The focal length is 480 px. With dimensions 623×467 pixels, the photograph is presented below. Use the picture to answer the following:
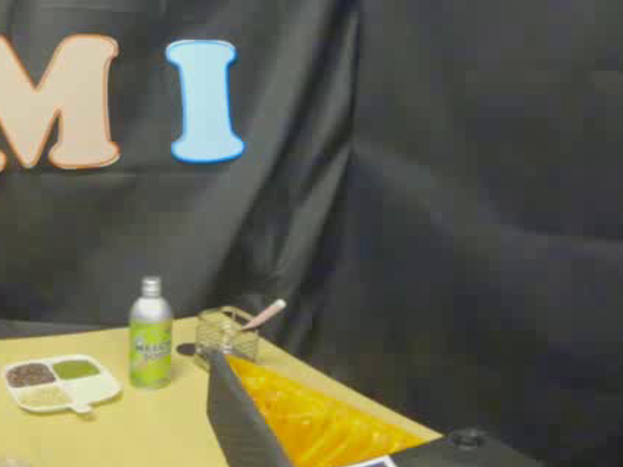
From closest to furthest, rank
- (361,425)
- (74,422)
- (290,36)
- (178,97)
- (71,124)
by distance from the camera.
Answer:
(361,425)
(74,422)
(71,124)
(178,97)
(290,36)

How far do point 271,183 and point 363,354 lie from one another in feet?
1.869

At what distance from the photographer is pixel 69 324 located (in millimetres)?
941

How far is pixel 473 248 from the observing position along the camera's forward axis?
3.539 ft

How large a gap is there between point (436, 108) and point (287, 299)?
0.642 metres

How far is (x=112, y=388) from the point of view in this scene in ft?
2.064

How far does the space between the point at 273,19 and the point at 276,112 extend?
27.9 centimetres

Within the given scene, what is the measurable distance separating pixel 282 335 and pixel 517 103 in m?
0.869

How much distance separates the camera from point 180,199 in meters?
1.031

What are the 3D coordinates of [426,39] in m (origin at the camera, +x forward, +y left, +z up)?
(1.106, -0.328, 0.520)

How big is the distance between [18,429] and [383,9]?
131.1cm

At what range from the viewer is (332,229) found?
1309mm

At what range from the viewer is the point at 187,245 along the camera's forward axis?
1047mm

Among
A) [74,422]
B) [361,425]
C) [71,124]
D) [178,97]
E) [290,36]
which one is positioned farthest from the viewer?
[290,36]

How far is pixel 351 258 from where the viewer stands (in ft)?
4.217

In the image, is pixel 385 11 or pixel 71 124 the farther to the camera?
pixel 385 11

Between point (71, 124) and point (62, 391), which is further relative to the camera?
point (71, 124)

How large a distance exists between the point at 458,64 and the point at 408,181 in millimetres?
343

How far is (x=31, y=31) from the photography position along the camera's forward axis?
77.7 centimetres

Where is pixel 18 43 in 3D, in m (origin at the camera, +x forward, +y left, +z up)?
(0.766, 0.566, 0.443)

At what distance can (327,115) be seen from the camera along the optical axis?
120.7 centimetres

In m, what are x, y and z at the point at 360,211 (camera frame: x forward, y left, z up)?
(1.263, -0.129, 0.062)

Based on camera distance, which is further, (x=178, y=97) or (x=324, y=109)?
(x=324, y=109)
